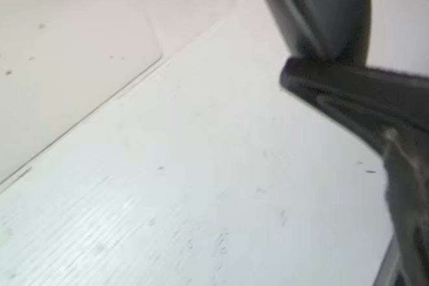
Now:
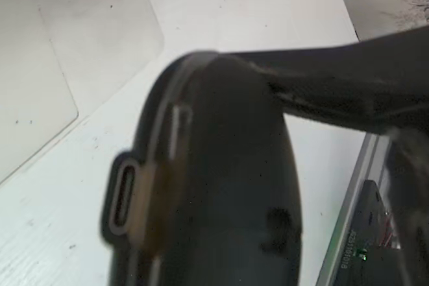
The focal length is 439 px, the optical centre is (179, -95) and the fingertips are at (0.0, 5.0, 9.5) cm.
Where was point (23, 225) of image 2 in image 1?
[119, 143]
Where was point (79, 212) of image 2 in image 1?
[165, 140]
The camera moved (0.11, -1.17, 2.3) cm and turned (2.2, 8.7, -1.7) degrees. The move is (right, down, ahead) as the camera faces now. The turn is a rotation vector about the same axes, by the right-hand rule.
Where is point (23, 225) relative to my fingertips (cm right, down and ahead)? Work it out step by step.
Same point in image 1: (119, 143)
Lens distortion: small
With the camera's turn undone = (119, 143) rotated by (-2.2, -8.7, 1.7) degrees = (39, 171)
Disparity in y = 171 - 225 = -54 px
Pixels from centre = 171 - (-95) = 266 px
Depth = (focal length · move down - pixels from centre · move ahead) / disparity = (439 · (-1.17) - 266 · 2.3) / (-54) = (-513.63 - 611.8) / (-54) = -1125.43 / (-54) = 20.8 cm
Right of the camera ≈ -7.4 cm
Down from the camera ≈ 14.2 cm
Offset = (right, down, depth) - fingertips = (-7.4, 14.2, 20.8) - (0.0, 5.0, 9.5) = (-7.4, 9.2, 11.3) cm
Between the fingers? no
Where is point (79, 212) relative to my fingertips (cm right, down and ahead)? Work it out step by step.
Same point in image 1: (165, 140)
Lens distortion: small
With the camera's turn undone = (165, 140) rotated by (-2.2, -8.7, 1.7) degrees = (89, 165)
Disparity in y = 165 - 212 = -47 px
Pixels from centre = 165 - (-95) = 260 px
Depth = (focal length · move down - pixels from centre · move ahead) / disparity = (439 · (-1.17) - 260 · 2.3) / (-47) = (-513.63 - 598) / (-47) = -1111.63 / (-47) = 23.7 cm
Right of the camera ≈ -5.4 cm
Down from the camera ≈ 15.6 cm
Offset = (right, down, depth) - fingertips = (-5.4, 15.6, 23.7) - (0.0, 5.0, 9.5) = (-5.4, 10.6, 14.2) cm
Between the fingers? no
